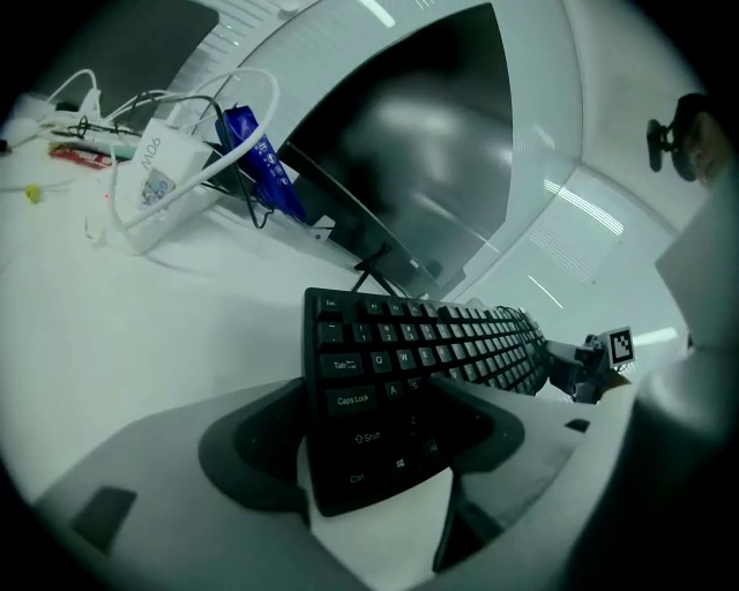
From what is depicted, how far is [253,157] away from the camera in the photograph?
16.3 centimetres

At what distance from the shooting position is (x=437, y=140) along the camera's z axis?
17.2 cm

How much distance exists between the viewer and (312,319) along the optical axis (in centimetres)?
10.5

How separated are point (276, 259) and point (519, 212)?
1115mm

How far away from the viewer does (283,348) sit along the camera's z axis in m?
0.14

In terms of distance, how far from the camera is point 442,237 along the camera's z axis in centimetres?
35.3

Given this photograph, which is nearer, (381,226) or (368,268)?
(381,226)

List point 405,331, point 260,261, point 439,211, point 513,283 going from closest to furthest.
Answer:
point 405,331, point 260,261, point 439,211, point 513,283

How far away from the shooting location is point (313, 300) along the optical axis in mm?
110

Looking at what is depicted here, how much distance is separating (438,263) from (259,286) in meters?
0.41

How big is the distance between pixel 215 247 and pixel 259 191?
0.12 meters

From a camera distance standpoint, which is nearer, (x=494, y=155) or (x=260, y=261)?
(x=260, y=261)

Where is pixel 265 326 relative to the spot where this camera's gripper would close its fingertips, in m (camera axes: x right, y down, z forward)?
(-0.097, -0.028, 0.025)

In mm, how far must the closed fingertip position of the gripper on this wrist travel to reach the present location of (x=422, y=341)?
37

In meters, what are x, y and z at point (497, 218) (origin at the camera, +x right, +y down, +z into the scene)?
(0.407, -0.247, 0.456)

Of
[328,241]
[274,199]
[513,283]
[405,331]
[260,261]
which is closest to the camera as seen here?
[405,331]

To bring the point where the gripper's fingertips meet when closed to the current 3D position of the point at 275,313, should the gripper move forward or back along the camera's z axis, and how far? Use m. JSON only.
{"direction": "forward", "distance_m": 0.042}

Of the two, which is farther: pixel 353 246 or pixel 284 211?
pixel 353 246

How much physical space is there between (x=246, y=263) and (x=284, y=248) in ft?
0.29

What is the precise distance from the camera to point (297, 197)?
253mm

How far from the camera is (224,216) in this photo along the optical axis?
17.9 centimetres

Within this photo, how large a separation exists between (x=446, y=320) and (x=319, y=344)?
0.327 feet

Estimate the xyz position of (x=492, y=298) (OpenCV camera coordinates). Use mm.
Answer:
(729, 14, 908)

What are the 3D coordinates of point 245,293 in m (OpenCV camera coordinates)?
(-0.113, -0.002, 0.140)

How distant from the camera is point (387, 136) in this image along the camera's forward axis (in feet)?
0.48

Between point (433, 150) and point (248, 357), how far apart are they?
11.84 inches

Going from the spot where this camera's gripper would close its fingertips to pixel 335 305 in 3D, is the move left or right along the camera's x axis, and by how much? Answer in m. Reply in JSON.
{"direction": "left", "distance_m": 0.029}
